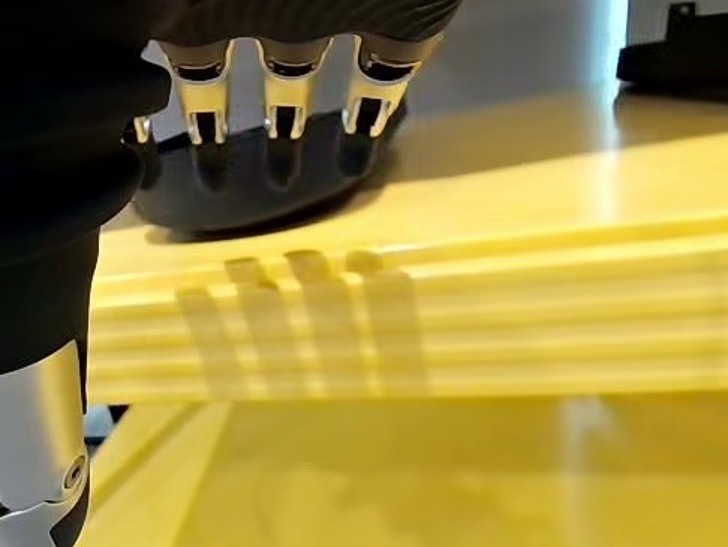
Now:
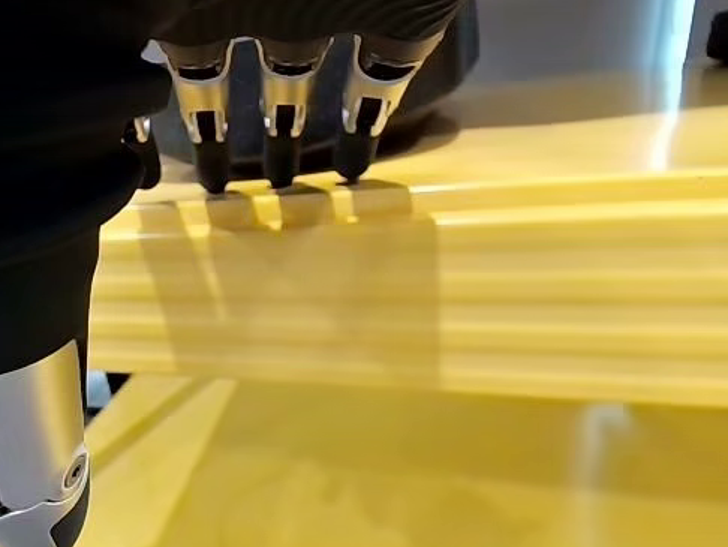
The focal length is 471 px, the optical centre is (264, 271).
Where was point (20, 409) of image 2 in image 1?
on the gripper
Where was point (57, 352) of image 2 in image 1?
on the gripper
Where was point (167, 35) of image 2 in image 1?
on the gripper
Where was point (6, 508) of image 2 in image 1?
on the gripper
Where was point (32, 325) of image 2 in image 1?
on the gripper
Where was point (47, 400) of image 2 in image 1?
on the gripper
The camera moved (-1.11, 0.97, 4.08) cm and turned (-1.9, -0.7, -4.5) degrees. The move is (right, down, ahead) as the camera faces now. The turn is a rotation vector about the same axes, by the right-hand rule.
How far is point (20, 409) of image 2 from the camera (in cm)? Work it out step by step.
Same point in image 1: it moves with the camera, so can't triangulate
Depth ≈ 6.9 cm
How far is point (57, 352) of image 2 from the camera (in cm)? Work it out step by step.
Same point in image 1: it moves with the camera, so can't triangulate
Depth ≈ 6.8 cm
